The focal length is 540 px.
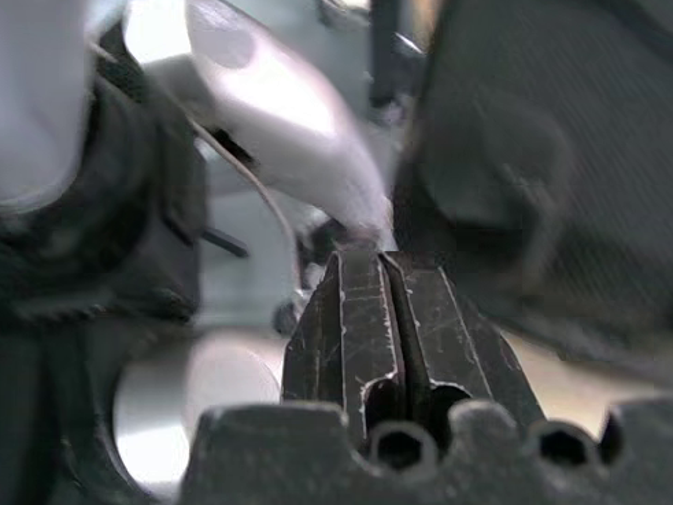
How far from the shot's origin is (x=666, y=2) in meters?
0.129

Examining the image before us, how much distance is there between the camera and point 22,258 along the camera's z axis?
0.235m

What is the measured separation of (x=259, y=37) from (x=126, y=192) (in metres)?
0.190

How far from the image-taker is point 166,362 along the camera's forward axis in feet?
0.920

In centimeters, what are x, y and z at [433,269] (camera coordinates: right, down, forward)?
(1.6, 0.3, 8.7)

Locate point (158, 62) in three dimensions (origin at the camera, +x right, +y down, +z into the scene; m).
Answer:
(-0.108, -0.116, 0.328)

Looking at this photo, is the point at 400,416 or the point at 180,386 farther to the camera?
the point at 180,386

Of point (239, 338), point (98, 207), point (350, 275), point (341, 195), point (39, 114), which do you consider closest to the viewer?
point (350, 275)

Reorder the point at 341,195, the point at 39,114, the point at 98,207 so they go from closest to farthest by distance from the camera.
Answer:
the point at 39,114 → the point at 98,207 → the point at 341,195

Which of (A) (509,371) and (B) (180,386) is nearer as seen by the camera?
(A) (509,371)

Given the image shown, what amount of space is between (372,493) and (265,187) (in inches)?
17.86

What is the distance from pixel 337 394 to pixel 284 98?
0.361 metres

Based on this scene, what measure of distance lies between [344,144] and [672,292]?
37.1 cm

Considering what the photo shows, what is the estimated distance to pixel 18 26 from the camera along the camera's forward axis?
146mm

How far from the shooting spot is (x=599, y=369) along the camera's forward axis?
113mm

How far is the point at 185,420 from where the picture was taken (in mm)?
265

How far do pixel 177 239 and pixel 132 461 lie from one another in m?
0.115

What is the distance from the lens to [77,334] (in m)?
0.272

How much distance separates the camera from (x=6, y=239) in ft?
0.750

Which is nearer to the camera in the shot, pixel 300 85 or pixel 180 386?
pixel 180 386

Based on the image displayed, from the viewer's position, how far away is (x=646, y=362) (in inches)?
4.43

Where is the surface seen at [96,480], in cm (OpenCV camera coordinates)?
(-12.4, 11.8, 28.0)
